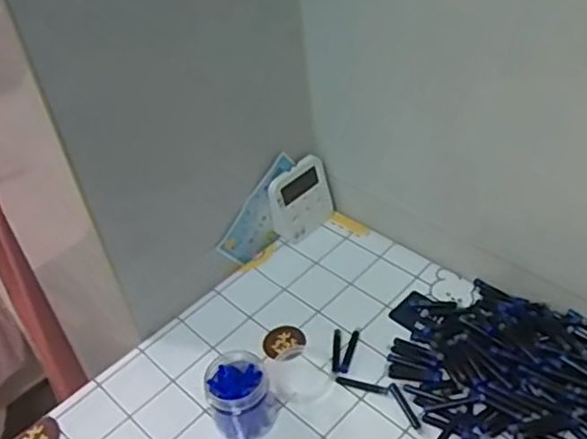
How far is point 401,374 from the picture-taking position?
0.585m

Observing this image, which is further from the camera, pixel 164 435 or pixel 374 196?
pixel 374 196

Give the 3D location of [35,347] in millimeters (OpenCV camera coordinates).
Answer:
(-424, 210, 1096)

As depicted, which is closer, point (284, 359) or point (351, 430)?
point (351, 430)

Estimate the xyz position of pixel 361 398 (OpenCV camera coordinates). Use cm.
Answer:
(5.9, 15.5, 57.6)

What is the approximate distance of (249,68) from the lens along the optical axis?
647 mm

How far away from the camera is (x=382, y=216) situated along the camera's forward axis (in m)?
0.725

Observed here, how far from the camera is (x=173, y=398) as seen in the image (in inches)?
23.43

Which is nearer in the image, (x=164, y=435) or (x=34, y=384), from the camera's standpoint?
(x=164, y=435)

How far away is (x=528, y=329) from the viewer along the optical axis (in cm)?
58.2

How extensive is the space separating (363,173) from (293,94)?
0.114m

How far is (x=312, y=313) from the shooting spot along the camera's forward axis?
0.657 metres

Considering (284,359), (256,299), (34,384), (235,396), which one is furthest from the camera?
(34,384)

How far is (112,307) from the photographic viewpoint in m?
1.243

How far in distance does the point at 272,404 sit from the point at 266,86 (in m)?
0.311

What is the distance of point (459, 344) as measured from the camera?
59.2cm

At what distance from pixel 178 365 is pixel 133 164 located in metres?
0.191

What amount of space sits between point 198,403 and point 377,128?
0.316 meters

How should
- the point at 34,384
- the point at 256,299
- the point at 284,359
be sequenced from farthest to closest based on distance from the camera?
the point at 34,384 → the point at 256,299 → the point at 284,359

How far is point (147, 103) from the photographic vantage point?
1.891 feet

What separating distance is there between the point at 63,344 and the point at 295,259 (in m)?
0.590

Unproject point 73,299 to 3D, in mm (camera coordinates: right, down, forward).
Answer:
(-389, 141, 1177)

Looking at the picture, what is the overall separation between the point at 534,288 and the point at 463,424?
0.153m
